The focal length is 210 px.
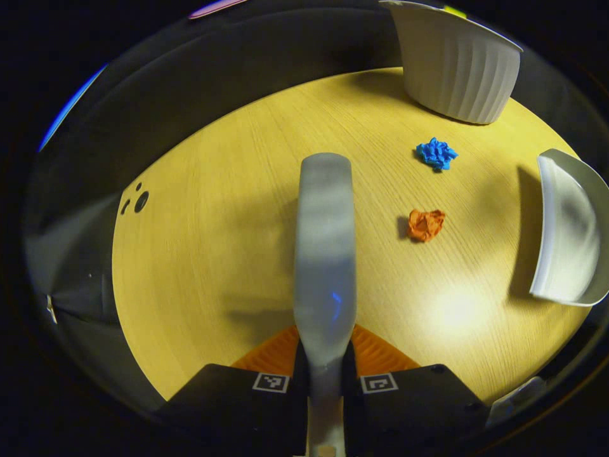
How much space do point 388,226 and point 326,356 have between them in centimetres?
14.2

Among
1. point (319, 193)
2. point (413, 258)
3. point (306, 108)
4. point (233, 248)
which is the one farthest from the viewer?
point (306, 108)

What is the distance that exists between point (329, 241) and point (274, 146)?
0.23m

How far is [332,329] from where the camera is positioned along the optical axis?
95 millimetres

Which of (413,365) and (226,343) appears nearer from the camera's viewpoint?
(413,365)

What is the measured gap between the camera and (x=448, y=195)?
7.05 inches

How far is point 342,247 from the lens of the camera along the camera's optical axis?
0.11 metres

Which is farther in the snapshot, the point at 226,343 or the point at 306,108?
the point at 306,108

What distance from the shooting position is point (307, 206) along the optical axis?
0.12 metres

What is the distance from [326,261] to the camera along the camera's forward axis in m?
0.11

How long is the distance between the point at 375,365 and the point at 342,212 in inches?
4.00

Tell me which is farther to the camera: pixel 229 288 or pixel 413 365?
pixel 229 288

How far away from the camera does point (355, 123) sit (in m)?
0.25

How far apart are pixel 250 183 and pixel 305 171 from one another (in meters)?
0.14

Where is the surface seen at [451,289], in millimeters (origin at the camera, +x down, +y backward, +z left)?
(64, -143, -133)

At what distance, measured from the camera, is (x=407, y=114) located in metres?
0.24

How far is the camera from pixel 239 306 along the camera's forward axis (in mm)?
191

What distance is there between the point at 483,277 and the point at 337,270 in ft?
0.53

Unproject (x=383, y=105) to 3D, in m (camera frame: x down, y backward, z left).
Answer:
(-0.233, -0.258, -0.124)

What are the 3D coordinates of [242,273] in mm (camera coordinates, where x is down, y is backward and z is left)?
(53, -204, 67)

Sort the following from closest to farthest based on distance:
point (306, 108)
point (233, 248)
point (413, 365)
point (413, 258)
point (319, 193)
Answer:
point (413, 365)
point (319, 193)
point (413, 258)
point (233, 248)
point (306, 108)

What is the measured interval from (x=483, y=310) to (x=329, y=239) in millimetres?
178

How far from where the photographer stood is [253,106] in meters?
0.34
